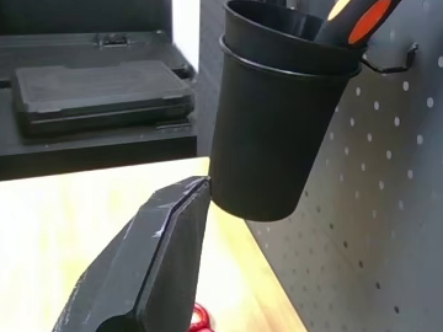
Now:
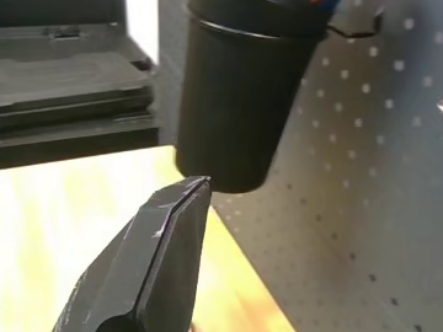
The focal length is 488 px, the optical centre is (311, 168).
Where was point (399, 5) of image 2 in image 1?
[432, 42]
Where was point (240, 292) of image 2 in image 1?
[267, 309]
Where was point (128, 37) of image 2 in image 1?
[172, 45]
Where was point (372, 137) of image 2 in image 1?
[402, 170]
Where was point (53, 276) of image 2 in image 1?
hidden
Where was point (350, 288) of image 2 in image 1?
[374, 316]
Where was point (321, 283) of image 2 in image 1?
[347, 308]
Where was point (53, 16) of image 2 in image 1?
[103, 24]
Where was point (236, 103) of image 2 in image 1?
[267, 136]
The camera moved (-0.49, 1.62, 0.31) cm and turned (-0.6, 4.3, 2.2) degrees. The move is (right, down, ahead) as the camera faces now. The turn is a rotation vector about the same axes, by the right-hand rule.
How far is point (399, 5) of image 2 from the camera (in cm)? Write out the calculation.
In image 1: (432, 42)
Lens distortion: small
With the camera's turn undone = (432, 42) rotated by (0.6, -4.3, -2.2) degrees = (389, 35)
Disparity in y = 35 - 5 = 30 px
Pixels from centre = 35 - 168 = -133 px
Depth = (focal length × move down - pixels from centre × move ahead) / disparity = (488 × 1.62 - (-133) × 0.31) / 30 = (790.56 - (-41.23)) / 30 = 831.79 / 30 = 27.7 cm
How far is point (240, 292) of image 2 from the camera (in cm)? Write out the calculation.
In image 1: (267, 309)
Lens distortion: small
With the camera's turn undone = (267, 309) rotated by (0.6, -4.3, -2.2) degrees = (235, 307)
Disparity in y = 307 - 292 = 15 px
Pixels from centre = 307 - 168 = 139 px
Depth = (focal length × move down - pixels from centre × move ahead) / disparity = (488 × 1.62 - 139 × 0.31) / 15 = (790.56 - 43.09) / 15 = 747.47 / 15 = 49.8 cm
